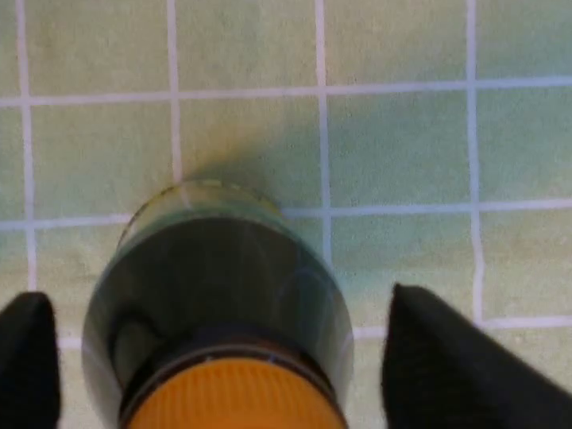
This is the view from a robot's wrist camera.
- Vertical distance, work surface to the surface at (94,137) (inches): 0
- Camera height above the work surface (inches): 9
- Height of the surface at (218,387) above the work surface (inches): 6
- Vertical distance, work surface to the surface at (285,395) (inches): 6
